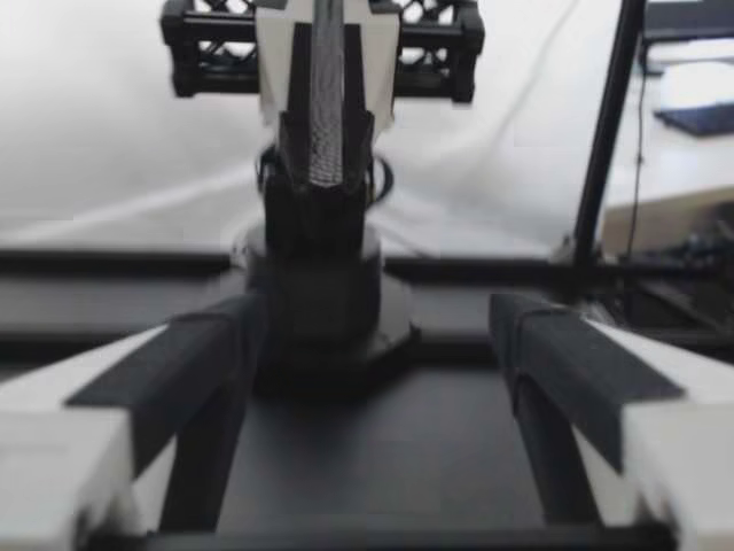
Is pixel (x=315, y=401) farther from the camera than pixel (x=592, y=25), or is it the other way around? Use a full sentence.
Of the two, pixel (x=315, y=401) and pixel (x=592, y=25), the farther is pixel (x=592, y=25).

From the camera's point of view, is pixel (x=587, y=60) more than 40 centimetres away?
yes

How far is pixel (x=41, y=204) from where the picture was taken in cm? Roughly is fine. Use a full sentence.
From where the picture was taken, pixel (x=41, y=204) is about 81 centimetres away.

